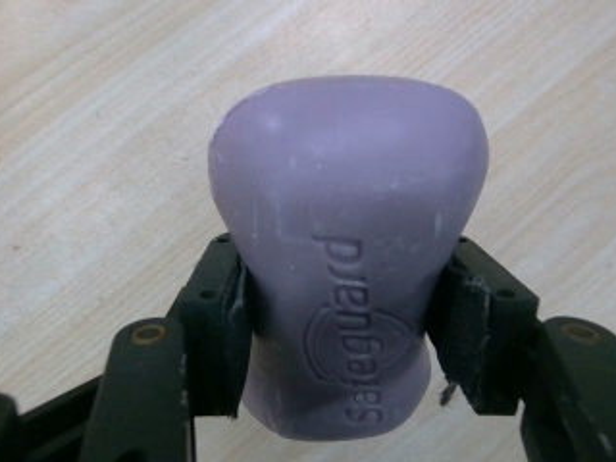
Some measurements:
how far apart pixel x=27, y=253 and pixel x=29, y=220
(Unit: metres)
0.012 m.
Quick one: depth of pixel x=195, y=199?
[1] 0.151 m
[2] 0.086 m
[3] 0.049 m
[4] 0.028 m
[1]
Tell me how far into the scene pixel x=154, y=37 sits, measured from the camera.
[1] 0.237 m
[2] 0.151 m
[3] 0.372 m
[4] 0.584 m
[2]
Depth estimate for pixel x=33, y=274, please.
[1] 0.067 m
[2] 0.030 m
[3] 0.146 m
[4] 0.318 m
[3]
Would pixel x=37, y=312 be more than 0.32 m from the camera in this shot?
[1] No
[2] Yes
[1]
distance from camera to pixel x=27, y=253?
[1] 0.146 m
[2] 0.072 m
[1]
